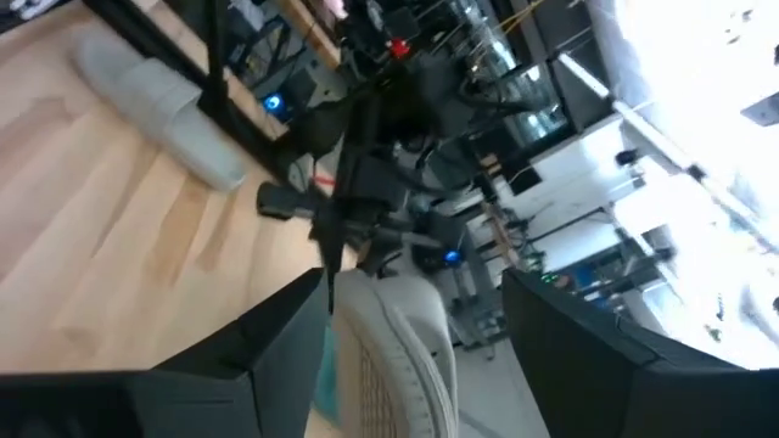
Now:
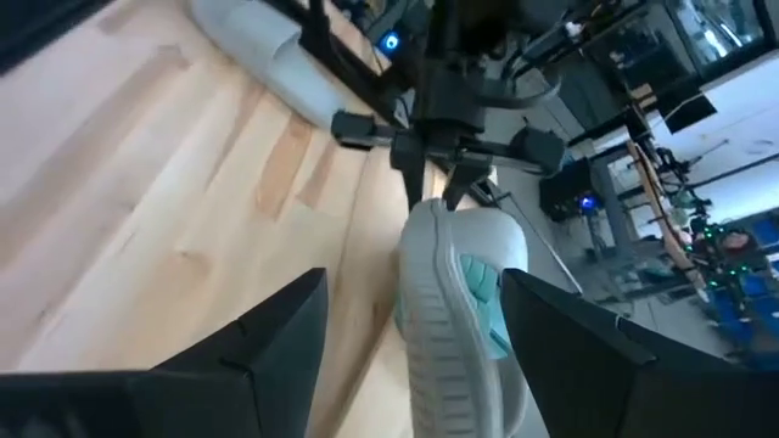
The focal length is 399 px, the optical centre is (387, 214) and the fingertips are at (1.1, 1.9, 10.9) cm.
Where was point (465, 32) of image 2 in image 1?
[385, 126]
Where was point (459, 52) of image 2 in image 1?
[375, 141]
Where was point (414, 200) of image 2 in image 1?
[334, 269]
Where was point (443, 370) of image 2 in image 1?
[414, 408]
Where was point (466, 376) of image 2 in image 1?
[430, 413]
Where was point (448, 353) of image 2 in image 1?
[416, 394]
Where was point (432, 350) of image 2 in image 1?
[404, 392]
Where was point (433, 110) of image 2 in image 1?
[358, 190]
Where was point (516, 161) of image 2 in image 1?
[420, 237]
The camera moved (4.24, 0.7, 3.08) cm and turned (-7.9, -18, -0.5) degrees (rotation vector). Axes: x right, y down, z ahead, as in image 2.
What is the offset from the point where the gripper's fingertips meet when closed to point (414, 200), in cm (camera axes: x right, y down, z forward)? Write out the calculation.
Same point in image 1: (334, 269)
Lens distortion: small
Without the rotation = (334, 269) rotated by (7.9, 18, 0.5) degrees = (460, 213)
Parallax in x = 460 - 414 = 46 px
Pixels from centre = 460 - 387 = 73 px
Depth = (focal length × move right - pixels from centre × move ahead) / parallax = (399 × 4.24 - 73 × 3.08) / 46 = (1691.76 - 224.84) / 46 = 1466.92 / 46 = 31.9 cm
Right of the camera = (x - centre x) × depth / focal length = (414 - 387) × 31.9 / 399 = 2.2 cm
Down from the camera = (y - centre y) × depth / focal length = (200 - 214) × 31.9 / 399 = -1.1 cm
Offset = (right, down, depth) - fingertips = (2.2, -1.1, 31.9) - (1.1, 1.9, 10.9) = (1.1, -3.0, 21.0) cm
Between the fingers? no
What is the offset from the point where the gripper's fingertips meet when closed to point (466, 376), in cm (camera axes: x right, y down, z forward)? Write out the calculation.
Same point in image 1: (430, 413)
Lens distortion: small
Without the rotation = (430, 413) rotated by (7.9, 18, 0.5) degrees = (558, 362)
Parallax in x = 558 - 466 = 92 px
Pixels from centre = 558 - 387 = 171 px
Depth = (focal length × move right - pixels from centre × move ahead) / parallax = (399 × 4.24 - 171 × 3.08) / 92 = (1691.76 - 526.68) / 92 = 1165.08 / 92 = 12.7 cm
Right of the camera = (x - centre x) × depth / focal length = (466 - 387) × 12.7 / 399 = 2.5 cm
Down from the camera = (y - centre y) × depth / focal length = (376 - 214) × 12.7 / 399 = 5.2 cm
Offset = (right, down, depth) - fingertips = (2.5, 5.2, 12.7) - (1.1, 1.9, 10.9) = (1.4, 3.3, 1.8) cm
Between the fingers? no
